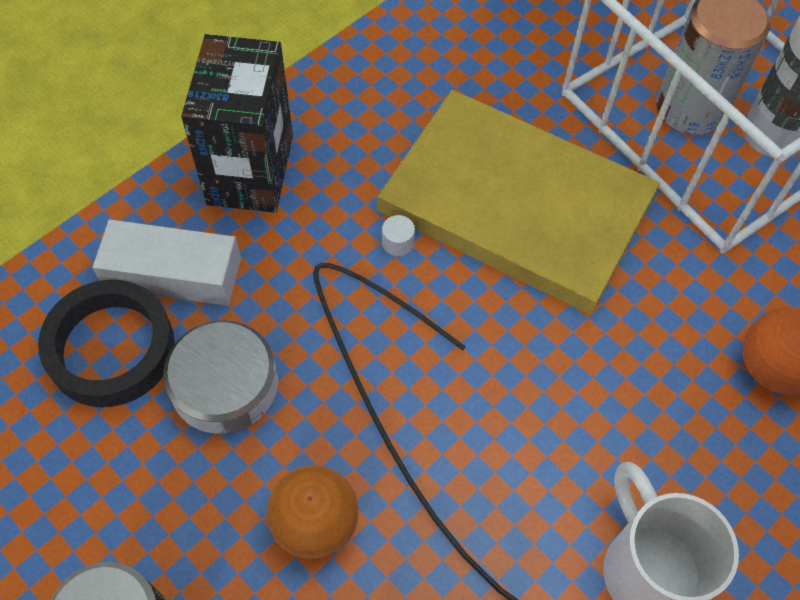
I'd like the distance from the camera to pixel (742,158). Report lengths in cm. Return JSON.
Answer:
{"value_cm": 87.7}
What's the camera's distance to pixel (430,538) (cm)? Return JSON.
Answer:
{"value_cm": 70.8}
Between pixel (101,570) and pixel (209,282), how much farther out is the latter (cm)? Return JSON.
Answer:
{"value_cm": 19.1}
What's the camera's distance to the box at (170,261) (cm)? Return JSON.
Answer:
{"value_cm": 77.3}
Tell me the distance from the camera to the cap at (398,235). Report lengths in cm. Return JSON.
Answer:
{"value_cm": 80.6}
What distance is pixel (705,233) from the camera at (cm)? Return JSON.
Answer:
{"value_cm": 83.2}
Depth to pixel (248,162), please. Report lengths in cm. Return JSON.
Answer:
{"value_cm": 77.7}
